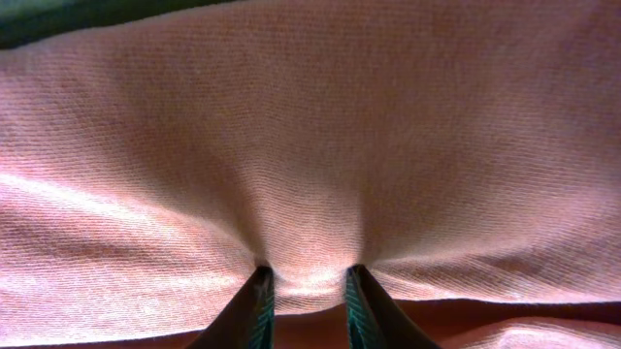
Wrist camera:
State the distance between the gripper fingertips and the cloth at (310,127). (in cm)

5.4

